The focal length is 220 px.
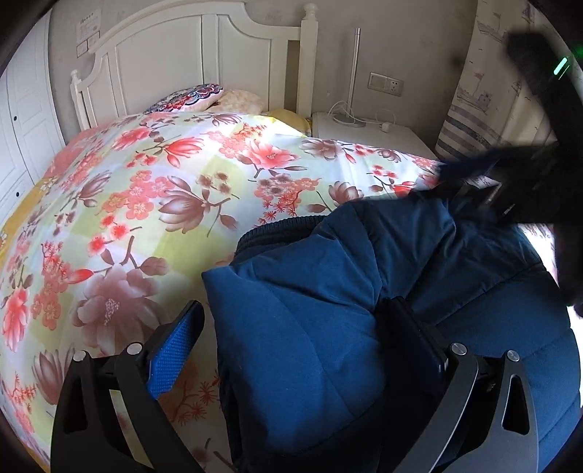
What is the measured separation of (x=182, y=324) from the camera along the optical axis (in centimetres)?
8.4

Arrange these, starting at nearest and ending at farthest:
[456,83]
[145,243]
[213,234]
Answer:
[145,243], [213,234], [456,83]

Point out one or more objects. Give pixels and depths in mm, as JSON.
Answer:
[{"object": "cream pillow", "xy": [240, 99], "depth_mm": 771}, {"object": "patterned cushion", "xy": [190, 96], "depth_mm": 619}, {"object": "floral bedspread", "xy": [145, 189], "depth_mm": 189}, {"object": "padded dark-blue jacket", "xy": [328, 309], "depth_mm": 96}, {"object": "blue jacket", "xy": [364, 291], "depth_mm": 104}, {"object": "wide bed", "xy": [109, 226], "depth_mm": 154}]

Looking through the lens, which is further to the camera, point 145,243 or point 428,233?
point 145,243

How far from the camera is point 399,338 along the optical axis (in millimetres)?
89

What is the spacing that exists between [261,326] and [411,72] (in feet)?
3.905

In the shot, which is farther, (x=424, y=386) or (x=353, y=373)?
(x=353, y=373)

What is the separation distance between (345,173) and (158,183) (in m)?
0.244

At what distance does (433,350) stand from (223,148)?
307 millimetres

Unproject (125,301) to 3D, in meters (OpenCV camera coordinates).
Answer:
(-0.124, 0.045, 0.128)

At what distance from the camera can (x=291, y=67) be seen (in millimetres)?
764

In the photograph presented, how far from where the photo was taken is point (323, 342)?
8.6 cm

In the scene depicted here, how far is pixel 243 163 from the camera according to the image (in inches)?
11.18

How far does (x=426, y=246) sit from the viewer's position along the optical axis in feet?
0.399

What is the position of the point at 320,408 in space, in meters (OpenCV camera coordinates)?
(0.010, 0.066, 0.070)

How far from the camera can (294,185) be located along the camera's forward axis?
0.917ft

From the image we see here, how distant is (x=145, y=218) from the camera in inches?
6.78

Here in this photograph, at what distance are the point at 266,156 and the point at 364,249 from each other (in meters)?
0.255
